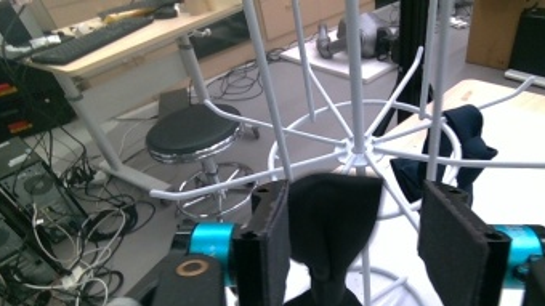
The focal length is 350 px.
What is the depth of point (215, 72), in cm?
260.4
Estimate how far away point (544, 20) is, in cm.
177.3
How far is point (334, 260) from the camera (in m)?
0.118
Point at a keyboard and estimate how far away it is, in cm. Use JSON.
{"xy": [77, 47], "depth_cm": 113.7}
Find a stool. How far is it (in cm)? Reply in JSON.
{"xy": [191, 135], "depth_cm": 108.9}
